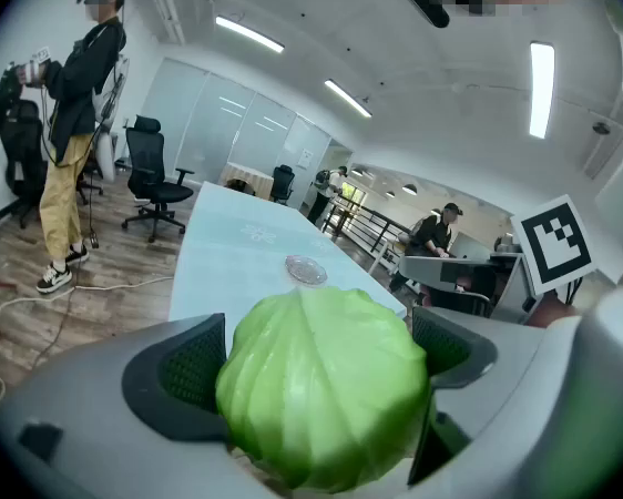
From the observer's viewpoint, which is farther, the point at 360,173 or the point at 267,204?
the point at 360,173

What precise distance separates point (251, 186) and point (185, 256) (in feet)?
8.874

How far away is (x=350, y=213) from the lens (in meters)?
4.547

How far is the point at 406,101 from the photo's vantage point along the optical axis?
249.8 centimetres

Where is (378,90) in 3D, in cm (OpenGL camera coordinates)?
(145.7, 345.7, -256.9)

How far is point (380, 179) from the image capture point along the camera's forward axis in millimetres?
4714

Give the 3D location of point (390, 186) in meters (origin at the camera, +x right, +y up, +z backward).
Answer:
(2.395, 1.870, -4.528)

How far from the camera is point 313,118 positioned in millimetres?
3408

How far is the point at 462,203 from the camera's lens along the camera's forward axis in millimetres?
2876

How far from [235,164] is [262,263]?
3.370 m

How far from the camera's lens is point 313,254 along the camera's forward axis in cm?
80.0

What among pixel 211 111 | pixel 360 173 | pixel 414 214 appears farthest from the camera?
pixel 360 173

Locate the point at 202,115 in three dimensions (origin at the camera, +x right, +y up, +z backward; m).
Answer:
(-2.183, 2.564, -2.360)

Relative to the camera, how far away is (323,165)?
4.813 metres

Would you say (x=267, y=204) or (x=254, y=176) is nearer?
(x=267, y=204)

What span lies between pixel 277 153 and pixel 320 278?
389.2cm

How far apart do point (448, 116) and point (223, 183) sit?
462.3 centimetres

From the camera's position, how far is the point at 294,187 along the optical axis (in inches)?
168.12

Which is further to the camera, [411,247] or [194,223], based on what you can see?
[411,247]

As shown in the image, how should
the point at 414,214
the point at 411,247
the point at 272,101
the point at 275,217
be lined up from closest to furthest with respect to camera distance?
the point at 275,217, the point at 411,247, the point at 272,101, the point at 414,214

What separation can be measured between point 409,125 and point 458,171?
5.742ft

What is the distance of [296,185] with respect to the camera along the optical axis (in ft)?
14.003

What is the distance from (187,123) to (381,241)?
5060 millimetres
